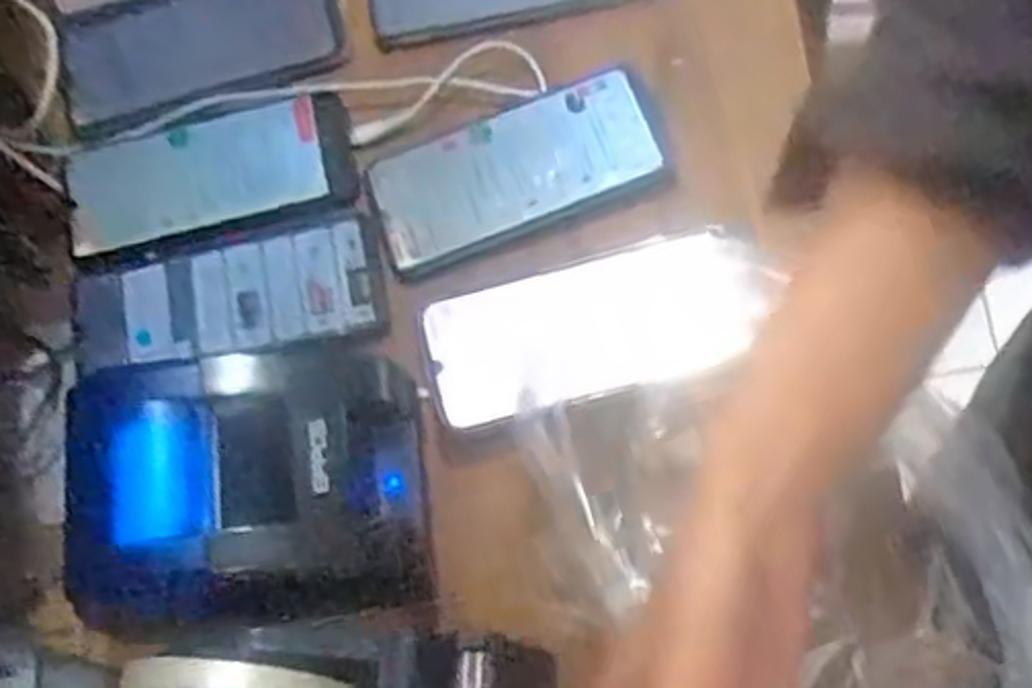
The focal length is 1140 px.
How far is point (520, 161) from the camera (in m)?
0.611
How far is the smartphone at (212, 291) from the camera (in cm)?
60.2
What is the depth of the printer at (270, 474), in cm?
53.0
